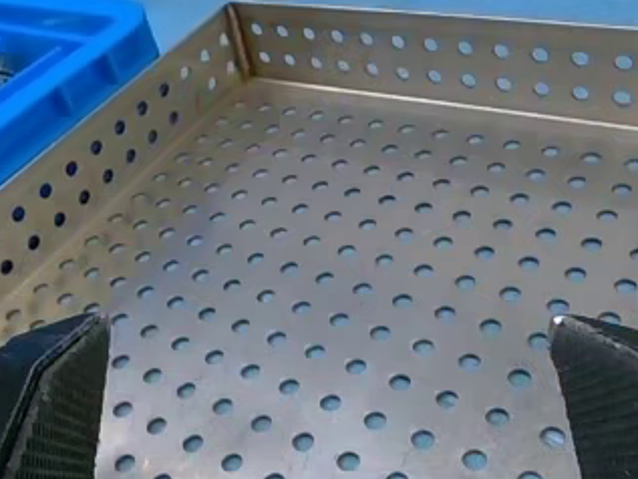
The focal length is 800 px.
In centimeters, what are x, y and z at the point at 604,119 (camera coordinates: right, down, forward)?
(10.6, -4.4, 30.6)

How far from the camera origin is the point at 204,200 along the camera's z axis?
12.49 inches

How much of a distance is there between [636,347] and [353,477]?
133 mm

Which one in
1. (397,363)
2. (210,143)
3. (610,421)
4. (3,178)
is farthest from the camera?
(210,143)

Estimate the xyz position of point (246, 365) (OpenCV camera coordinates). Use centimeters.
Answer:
(-2.3, 4.0, 24.6)

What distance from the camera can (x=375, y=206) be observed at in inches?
11.65

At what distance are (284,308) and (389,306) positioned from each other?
0.113ft

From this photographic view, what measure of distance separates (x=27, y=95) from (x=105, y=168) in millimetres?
44

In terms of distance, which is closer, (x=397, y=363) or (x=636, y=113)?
(x=397, y=363)

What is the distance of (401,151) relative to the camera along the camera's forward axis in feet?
1.05

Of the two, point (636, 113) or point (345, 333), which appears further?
point (636, 113)

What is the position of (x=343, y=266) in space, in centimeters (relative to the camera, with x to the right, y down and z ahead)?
(0.8, 1.0, 27.3)

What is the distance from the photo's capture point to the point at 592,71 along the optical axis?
296mm

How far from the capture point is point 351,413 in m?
0.23

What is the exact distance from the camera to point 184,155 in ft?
1.14

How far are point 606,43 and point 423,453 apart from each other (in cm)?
16.1

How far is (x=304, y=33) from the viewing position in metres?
0.35

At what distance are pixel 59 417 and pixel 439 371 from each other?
6.60 inches

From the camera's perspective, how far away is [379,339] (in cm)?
24.6

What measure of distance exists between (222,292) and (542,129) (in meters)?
0.14

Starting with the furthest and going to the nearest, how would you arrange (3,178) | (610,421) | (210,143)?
(210,143) > (3,178) > (610,421)

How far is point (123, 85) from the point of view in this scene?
32.6cm
